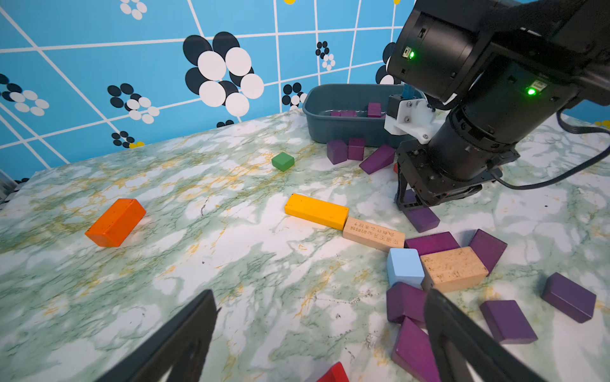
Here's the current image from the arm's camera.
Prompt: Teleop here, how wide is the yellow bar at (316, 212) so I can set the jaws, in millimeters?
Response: That'd be about 32 mm.

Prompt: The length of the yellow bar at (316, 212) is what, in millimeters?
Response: Best guess, 91 mm.

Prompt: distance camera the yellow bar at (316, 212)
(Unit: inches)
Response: Looks like 12.0 in.

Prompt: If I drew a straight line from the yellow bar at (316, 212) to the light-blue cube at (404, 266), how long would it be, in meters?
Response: That's roughly 0.128 m.

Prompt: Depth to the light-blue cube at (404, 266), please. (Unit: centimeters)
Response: Somewhere near 22.7 cm.

